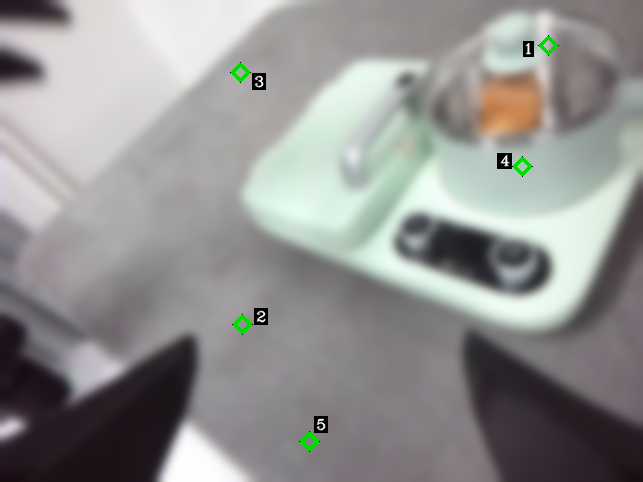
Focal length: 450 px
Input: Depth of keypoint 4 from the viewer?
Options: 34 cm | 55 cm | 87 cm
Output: 34 cm
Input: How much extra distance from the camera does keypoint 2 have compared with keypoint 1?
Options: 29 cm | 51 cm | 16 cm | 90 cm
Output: 16 cm
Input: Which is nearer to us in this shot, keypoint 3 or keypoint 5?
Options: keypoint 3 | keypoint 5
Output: keypoint 5
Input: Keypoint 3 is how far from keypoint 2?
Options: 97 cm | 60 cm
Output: 60 cm
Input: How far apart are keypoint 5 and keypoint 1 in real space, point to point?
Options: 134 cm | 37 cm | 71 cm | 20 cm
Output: 37 cm
